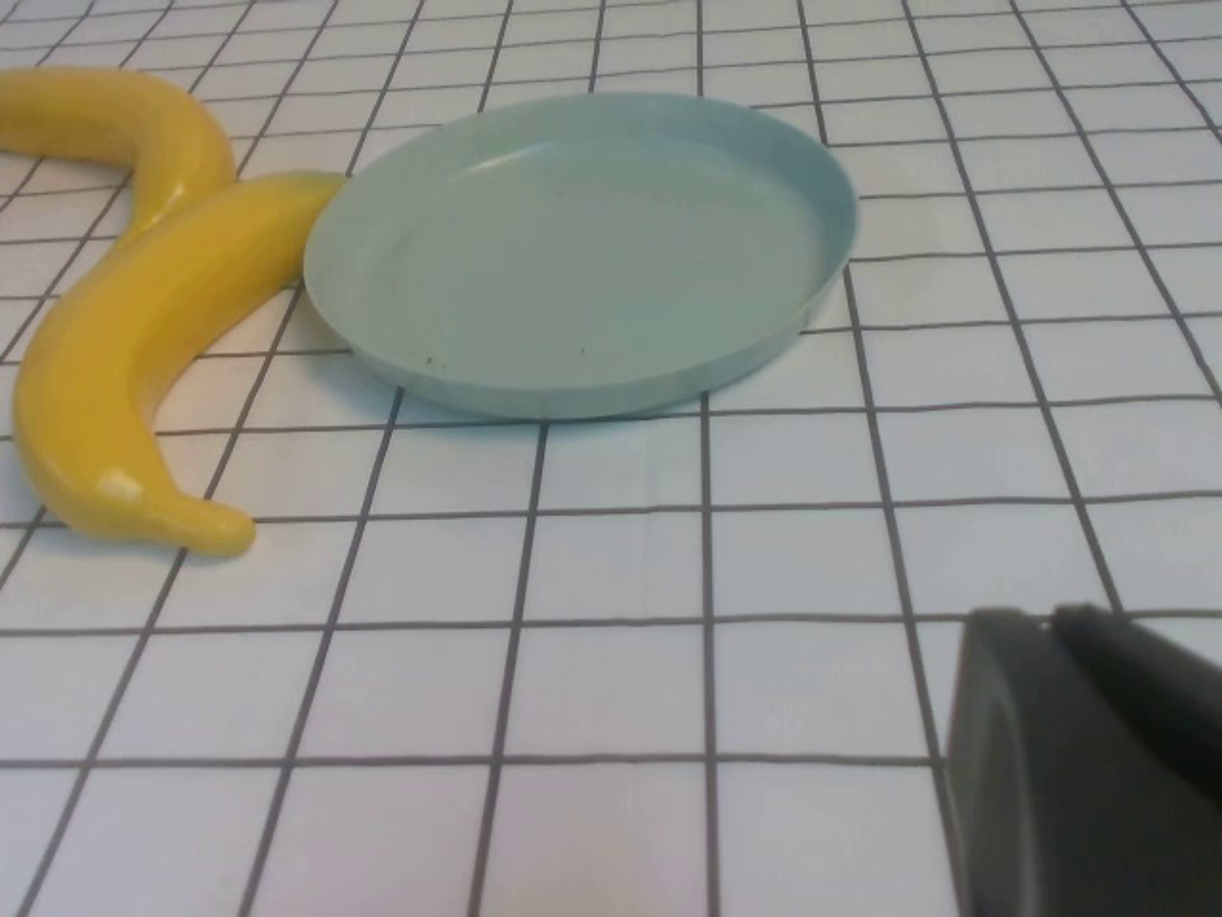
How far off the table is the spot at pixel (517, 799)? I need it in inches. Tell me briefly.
The spot at pixel (517, 799) is 0.0in above the table.
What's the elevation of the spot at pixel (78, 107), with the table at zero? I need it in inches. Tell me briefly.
Relative to the table, the height of the spot at pixel (78, 107) is 1.1in.
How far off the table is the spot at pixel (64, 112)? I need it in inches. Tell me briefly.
Relative to the table, the height of the spot at pixel (64, 112) is 0.9in.
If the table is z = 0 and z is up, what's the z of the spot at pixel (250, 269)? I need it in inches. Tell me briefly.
The spot at pixel (250, 269) is 0.7in above the table.
